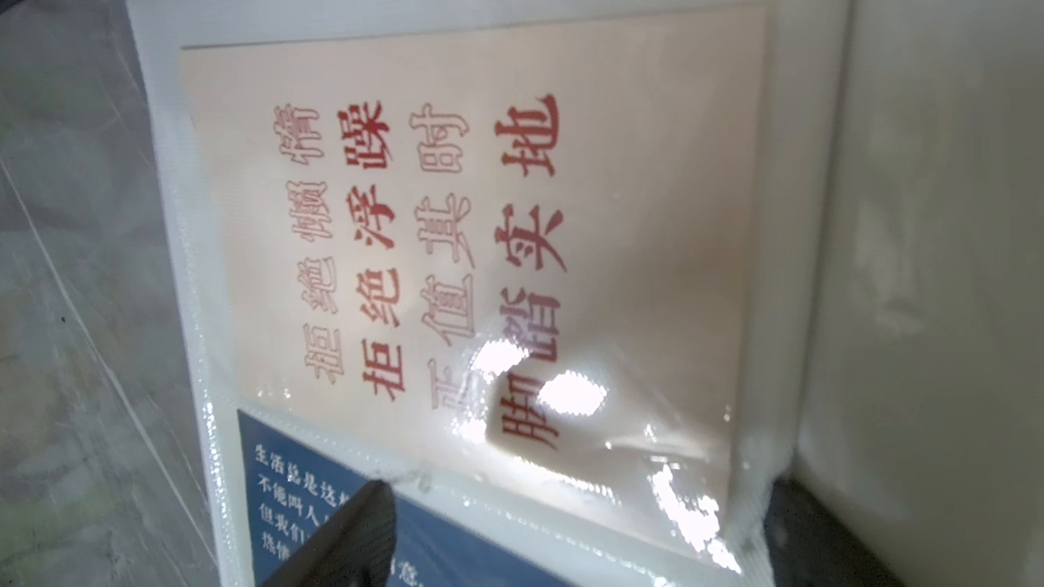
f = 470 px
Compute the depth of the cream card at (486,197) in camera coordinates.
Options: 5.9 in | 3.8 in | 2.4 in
3.8 in
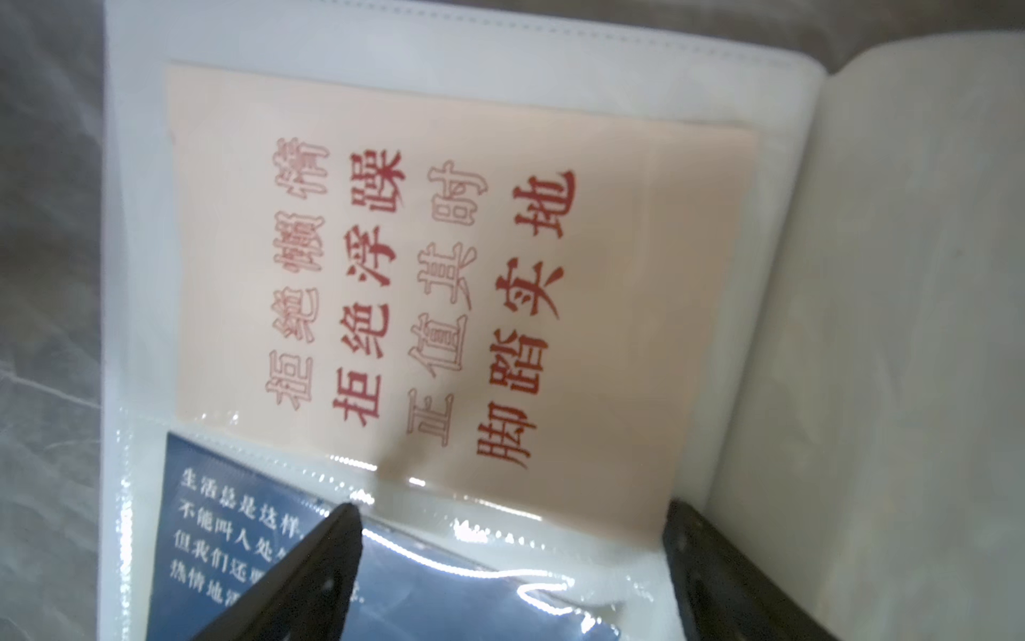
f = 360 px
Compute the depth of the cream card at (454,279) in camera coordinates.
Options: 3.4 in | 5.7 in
3.4 in
